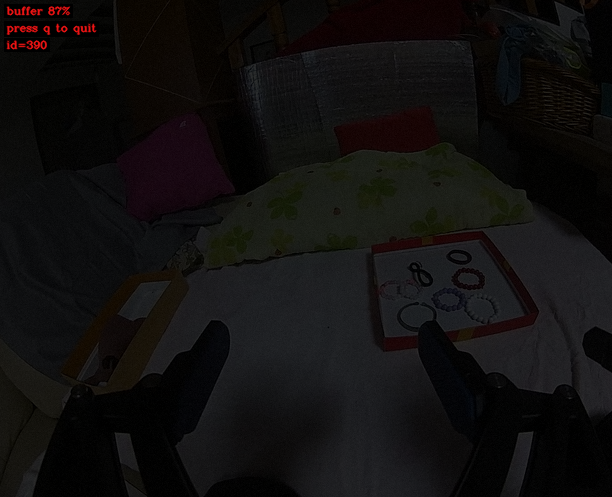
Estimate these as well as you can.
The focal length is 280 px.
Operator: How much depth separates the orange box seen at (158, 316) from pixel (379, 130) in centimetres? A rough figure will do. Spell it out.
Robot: forty-eight centimetres
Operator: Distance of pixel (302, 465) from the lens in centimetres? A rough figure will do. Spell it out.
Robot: twenty-six centimetres
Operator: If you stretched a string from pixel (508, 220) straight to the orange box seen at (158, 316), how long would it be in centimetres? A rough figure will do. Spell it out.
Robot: eighty-six centimetres
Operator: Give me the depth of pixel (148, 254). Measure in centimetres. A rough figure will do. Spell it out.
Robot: seventy-one centimetres
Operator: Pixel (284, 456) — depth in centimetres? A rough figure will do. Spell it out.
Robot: twenty-seven centimetres
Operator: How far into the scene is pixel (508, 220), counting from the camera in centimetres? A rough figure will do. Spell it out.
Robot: fifty-six centimetres
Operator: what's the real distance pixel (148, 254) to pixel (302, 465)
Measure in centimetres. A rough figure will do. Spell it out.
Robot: sixty-nine centimetres
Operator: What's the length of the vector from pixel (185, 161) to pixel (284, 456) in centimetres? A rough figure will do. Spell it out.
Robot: eighty-eight centimetres
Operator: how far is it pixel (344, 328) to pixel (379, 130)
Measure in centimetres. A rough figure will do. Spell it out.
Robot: eighty-five centimetres
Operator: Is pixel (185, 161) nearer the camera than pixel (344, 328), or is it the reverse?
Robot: pixel (344, 328)
